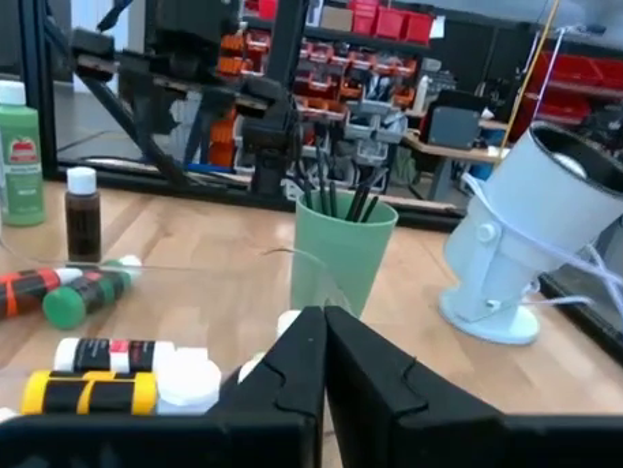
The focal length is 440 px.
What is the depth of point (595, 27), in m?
3.43
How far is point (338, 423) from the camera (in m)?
0.09
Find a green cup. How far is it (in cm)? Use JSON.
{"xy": [346, 243], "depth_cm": 34.1}
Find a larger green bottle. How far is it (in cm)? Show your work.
Location: (12, 116)
Edges: (10, 81), (22, 225)
Size in pixels = √((22 - 10)² + (225 - 81)²) = 144 px
Real size ≈ 16.1 cm
Depth = focal length · real size / size in pixels = 440 · 16.1 / 144 = 49.2 cm
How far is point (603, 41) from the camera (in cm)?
347.0
